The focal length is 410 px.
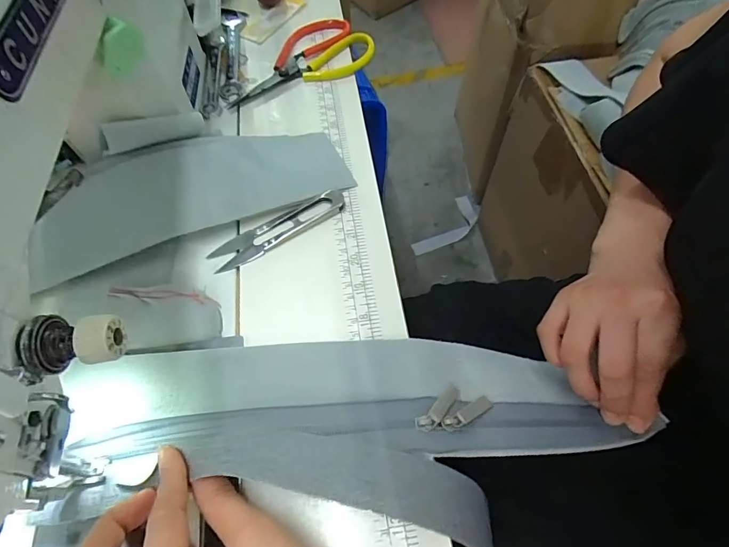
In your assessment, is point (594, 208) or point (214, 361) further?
point (594, 208)

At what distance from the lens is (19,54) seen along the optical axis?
0.18 metres

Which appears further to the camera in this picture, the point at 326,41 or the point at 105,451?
the point at 326,41

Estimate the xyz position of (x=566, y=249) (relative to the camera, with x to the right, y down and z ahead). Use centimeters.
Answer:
(35.3, -4.2, 72.1)

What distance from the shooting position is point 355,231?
34.1 centimetres

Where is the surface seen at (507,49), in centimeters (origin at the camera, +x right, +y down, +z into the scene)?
(33.6, -52.7, 96.9)

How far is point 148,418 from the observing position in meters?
0.27

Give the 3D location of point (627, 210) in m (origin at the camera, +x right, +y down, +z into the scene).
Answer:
(0.224, -0.053, 0.352)

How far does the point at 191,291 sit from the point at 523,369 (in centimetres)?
25.8

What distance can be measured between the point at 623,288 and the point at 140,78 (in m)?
0.38

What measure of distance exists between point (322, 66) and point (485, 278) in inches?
30.49

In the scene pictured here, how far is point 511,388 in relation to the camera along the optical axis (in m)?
0.29

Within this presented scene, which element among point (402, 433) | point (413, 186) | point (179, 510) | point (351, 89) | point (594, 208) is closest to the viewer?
point (179, 510)

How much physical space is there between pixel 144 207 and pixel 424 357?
0.832ft

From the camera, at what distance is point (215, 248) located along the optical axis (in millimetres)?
332

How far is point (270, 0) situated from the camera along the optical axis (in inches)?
18.74

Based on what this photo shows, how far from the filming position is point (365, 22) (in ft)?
4.29

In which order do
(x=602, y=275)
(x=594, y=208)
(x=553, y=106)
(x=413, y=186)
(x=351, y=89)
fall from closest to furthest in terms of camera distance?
(x=602, y=275), (x=351, y=89), (x=594, y=208), (x=553, y=106), (x=413, y=186)

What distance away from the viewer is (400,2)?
1453 mm

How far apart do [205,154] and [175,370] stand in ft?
0.58

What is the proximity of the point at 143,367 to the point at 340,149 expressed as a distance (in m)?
0.24

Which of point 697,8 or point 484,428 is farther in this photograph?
point 697,8

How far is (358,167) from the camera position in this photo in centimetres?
37.4
